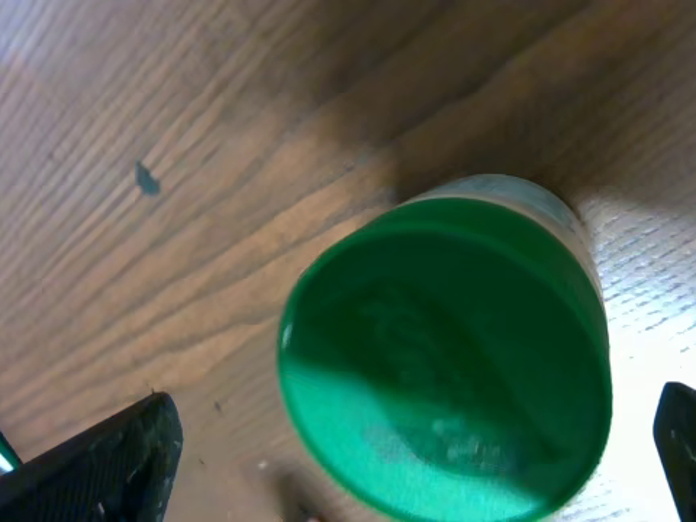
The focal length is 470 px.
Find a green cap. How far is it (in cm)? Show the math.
Pixel: (444, 357)
Opposite edges: (279, 358), (608, 358)
Span in pixels = 608 - 279 = 329 px
True span ≈ 6.3 cm
Distance from the camera = focal length * true span / span in pixels = 470 * 6.3 / 329 = 9.0 cm
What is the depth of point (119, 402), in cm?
24.7
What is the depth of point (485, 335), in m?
0.084
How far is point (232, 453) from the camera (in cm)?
23.0
